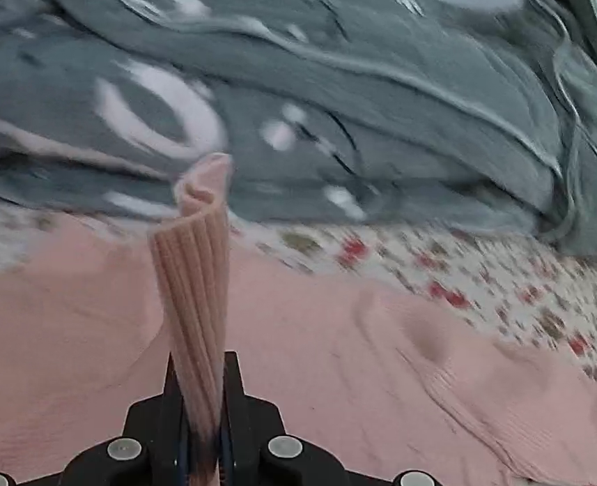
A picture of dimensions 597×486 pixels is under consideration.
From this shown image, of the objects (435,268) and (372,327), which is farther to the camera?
(435,268)

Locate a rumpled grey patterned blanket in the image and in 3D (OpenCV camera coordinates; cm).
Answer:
(137, 71), at (-11.3, -12.8, 28.2)

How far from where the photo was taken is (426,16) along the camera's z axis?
0.559 metres

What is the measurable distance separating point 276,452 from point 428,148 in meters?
0.347

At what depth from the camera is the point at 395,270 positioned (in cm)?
34.7

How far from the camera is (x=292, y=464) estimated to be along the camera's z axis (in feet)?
0.223

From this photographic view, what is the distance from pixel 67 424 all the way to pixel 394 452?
170mm

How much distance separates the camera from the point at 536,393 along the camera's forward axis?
0.881 feet

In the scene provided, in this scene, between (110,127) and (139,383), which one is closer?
(139,383)

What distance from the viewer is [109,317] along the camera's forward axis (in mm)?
228

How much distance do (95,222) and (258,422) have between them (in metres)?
0.266

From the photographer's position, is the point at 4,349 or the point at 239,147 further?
the point at 239,147

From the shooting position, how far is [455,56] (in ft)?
1.292

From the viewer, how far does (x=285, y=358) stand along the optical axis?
25.2 centimetres

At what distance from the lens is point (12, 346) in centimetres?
19.1

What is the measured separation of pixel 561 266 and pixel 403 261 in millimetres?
246

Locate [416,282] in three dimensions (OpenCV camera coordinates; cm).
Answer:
(9.8, 3.1, 34.3)

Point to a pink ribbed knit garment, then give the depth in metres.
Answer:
(40, 343), 0.197 metres

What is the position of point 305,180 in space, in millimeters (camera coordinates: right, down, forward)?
(7, -51, 354)
